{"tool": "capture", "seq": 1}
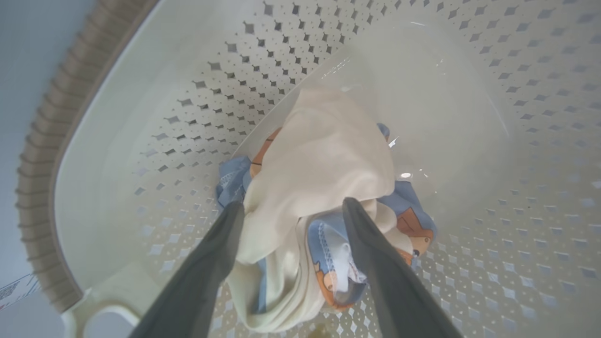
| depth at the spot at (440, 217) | 0.22 m |
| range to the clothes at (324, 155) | 0.12 m |
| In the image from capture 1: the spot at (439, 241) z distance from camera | 0.20 m |
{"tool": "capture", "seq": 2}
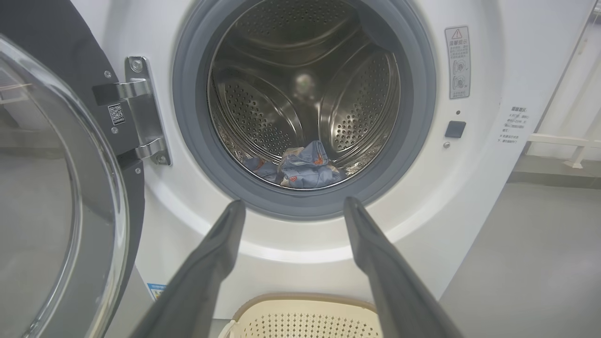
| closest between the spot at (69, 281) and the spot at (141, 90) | The spot at (69, 281) |
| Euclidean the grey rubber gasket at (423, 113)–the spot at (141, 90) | 0.36 m |
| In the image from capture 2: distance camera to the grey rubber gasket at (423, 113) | 0.30 m |
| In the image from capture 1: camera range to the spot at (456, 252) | 0.18 m |
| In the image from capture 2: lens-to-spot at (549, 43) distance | 0.24 m |
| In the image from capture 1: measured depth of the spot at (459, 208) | 0.21 m |
